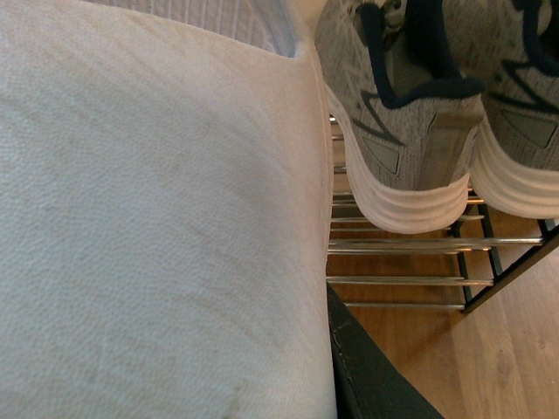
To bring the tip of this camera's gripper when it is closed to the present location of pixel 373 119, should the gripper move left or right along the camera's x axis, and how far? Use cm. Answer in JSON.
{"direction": "right", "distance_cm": 4.5}

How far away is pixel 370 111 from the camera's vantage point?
196mm

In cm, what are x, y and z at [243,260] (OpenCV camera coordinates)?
(-0.6, 0.8, 6.2)

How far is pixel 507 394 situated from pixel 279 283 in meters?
0.66

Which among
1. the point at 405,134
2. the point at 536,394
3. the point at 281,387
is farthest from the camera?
the point at 536,394

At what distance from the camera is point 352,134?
0.21 metres

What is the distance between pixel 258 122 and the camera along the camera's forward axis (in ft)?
0.22

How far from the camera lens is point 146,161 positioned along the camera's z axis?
2.35 inches

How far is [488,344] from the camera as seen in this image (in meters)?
0.58

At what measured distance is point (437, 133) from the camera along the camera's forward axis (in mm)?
177

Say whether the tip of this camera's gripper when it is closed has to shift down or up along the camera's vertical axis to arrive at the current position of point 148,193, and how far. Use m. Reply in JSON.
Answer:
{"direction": "up", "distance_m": 0.026}

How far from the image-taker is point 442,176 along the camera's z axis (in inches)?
7.74

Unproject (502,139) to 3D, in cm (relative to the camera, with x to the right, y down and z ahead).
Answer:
(12.8, -4.3, 19.8)

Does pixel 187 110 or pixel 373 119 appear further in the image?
pixel 373 119

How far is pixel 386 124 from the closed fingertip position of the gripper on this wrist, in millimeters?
125

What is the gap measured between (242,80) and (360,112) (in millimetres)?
148

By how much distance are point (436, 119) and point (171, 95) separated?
0.491 feet

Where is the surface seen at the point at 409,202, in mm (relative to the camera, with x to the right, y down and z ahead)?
(78, -7, 208)

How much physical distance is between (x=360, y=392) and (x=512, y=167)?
194 millimetres

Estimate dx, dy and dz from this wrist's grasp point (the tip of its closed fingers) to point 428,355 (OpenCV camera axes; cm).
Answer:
(24.6, 22.0, 48.8)

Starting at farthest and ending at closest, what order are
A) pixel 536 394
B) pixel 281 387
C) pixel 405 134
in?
1. pixel 536 394
2. pixel 405 134
3. pixel 281 387

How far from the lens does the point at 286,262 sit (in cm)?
6.6

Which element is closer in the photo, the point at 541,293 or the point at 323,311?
the point at 323,311

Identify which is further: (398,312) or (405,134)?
(398,312)

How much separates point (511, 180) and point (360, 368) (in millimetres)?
191

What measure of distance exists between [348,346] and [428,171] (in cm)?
15.1

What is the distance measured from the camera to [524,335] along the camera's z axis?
0.58m
